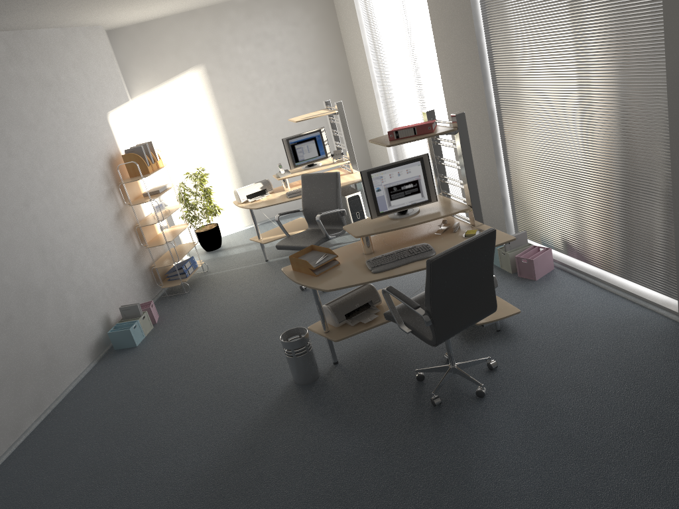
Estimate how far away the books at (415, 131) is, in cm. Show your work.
Edges: (387, 135), (436, 125)
Actual span ≈ 36.2 cm
Apparent span = sqrt((436 - 387)^2 + (135 - 125)^2) = 50 px
Focal length ≈ 590 px
Distance from the camera = focal length * actual span / apparent span = 590 * 36.2 / 50 = 427.2 cm
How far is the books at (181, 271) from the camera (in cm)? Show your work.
Edges: (167, 279), (196, 262)
Actual span ≈ 39.7 cm
Apparent span = sqrt((196 - 167)^2 + (279 - 262)^2) = 34 px
Distance from the camera = focal length * actual span / apparent span = 590 * 39.7 / 34 = 688.9 cm
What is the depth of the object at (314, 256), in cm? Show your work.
Edges: (292, 269), (331, 249)
Actual span ≈ 32.0 cm
Apparent span = sqrt((331 - 292)^2 + (269 - 249)^2) = 44 px
Distance from the camera = focal length * actual span / apparent span = 590 * 32.0 / 44 = 429.1 cm
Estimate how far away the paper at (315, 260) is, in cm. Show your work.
Edges: (298, 257), (337, 255)
Actual span ≈ 28.5 cm
Apparent span = sqrt((337 - 298)^2 + (257 - 255)^2) = 39 px
Distance from the camera = focal length * actual span / apparent span = 590 * 28.5 / 39 = 431.2 cm
